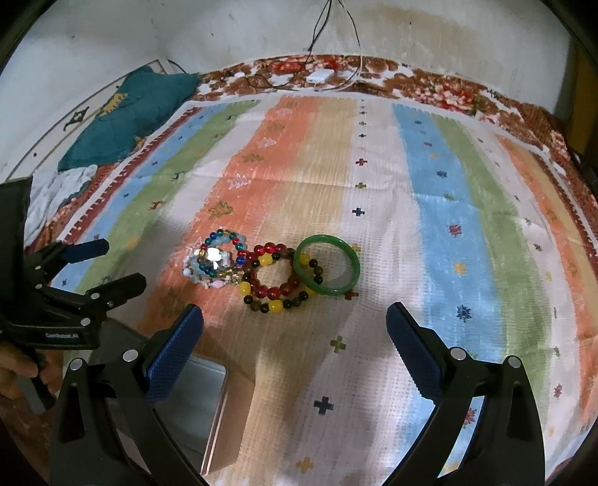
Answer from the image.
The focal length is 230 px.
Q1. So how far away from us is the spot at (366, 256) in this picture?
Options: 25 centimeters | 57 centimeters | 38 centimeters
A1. 25 centimeters

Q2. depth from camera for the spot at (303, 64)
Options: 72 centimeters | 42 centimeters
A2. 72 centimeters

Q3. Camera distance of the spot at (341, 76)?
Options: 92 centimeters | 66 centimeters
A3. 66 centimeters

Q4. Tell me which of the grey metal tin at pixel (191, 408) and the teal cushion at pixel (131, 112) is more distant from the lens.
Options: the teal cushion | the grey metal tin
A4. the teal cushion

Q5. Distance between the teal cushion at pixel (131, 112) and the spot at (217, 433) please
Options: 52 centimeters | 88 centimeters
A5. 88 centimeters

